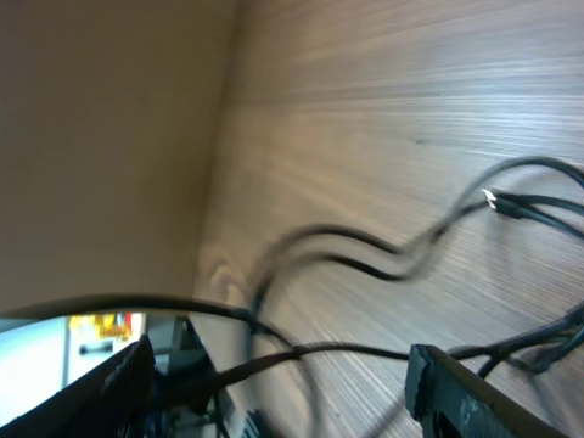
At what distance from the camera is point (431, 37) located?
368 millimetres

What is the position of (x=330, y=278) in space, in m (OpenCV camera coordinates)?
(0.046, 0.072, 0.481)

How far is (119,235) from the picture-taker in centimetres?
84.0

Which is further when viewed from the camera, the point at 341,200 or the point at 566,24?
the point at 341,200

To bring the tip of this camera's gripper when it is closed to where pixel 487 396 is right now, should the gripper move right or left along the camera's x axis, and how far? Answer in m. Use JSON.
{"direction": "right", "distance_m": 0.035}

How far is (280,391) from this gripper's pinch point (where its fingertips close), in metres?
0.520

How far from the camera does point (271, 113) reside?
25.18 inches

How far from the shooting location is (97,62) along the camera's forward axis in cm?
72.5

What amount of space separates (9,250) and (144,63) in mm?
448

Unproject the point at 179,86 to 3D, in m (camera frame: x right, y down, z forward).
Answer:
(-0.230, -0.270, 0.800)

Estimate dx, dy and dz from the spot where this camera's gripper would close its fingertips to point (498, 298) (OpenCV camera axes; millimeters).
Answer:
(157, 26, 204)

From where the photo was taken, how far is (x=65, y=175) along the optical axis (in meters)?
0.756

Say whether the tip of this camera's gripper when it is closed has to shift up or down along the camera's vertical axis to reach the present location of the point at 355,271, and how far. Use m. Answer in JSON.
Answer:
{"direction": "down", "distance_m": 0.024}

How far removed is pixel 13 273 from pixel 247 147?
532 millimetres

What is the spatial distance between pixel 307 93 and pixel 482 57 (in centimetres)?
26.9

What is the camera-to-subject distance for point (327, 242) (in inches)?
19.30

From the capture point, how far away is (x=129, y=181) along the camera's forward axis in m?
0.814

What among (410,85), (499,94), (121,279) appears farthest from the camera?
(121,279)

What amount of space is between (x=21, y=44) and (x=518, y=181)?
786 mm

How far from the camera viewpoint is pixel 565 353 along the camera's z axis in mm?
257

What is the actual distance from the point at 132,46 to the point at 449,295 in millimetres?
714

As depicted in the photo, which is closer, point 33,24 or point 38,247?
point 33,24

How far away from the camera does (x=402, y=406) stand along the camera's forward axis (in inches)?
14.65

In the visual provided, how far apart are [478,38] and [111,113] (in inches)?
26.40

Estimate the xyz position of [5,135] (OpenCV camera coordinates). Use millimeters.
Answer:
(-515, -150, 694)

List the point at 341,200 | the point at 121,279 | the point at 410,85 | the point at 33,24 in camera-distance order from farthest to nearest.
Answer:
the point at 121,279 → the point at 33,24 → the point at 341,200 → the point at 410,85

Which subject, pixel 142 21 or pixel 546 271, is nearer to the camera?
pixel 546 271
